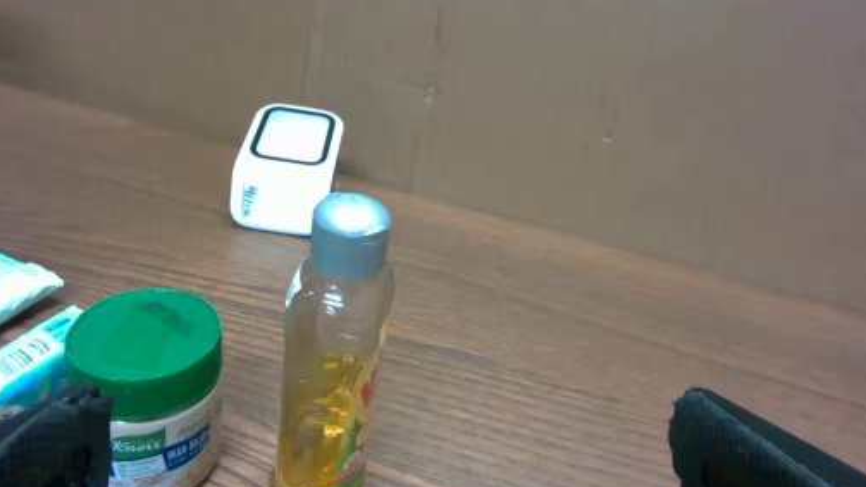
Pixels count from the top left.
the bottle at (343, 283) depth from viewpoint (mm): 217
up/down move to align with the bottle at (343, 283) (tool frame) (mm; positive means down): 45
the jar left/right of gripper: left
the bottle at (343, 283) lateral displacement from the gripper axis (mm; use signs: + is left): 24
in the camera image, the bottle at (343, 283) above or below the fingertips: above
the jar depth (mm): 247
